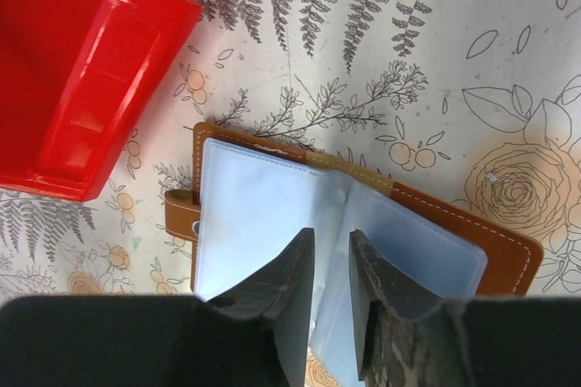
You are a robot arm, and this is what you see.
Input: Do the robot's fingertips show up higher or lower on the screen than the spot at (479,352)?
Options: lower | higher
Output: higher
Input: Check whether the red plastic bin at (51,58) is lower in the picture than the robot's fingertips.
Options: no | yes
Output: no
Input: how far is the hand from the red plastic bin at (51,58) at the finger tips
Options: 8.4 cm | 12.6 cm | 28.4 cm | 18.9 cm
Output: 18.9 cm
